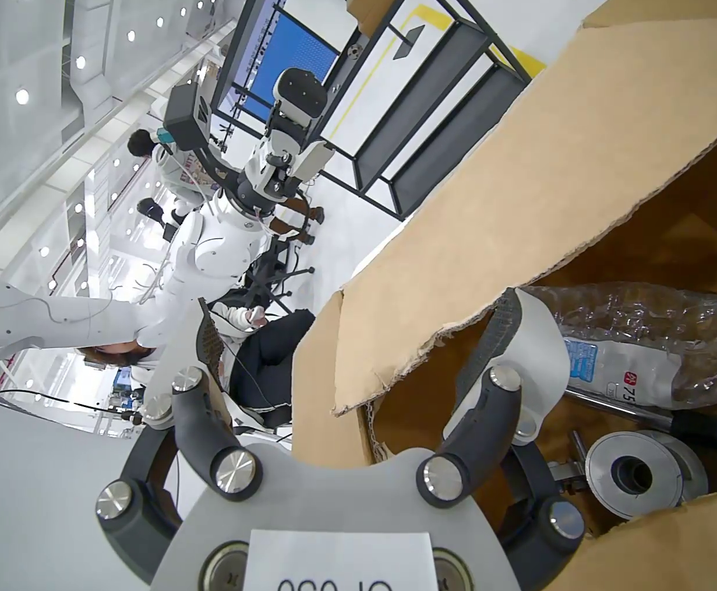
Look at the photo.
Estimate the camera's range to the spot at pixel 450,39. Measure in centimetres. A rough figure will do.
about 109 centimetres
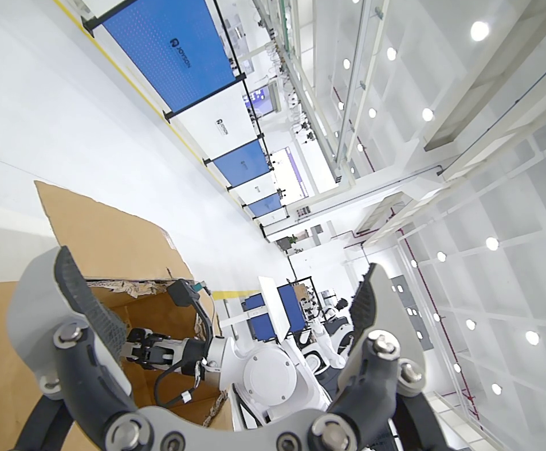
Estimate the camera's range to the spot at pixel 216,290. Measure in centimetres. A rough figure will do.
about 305 centimetres
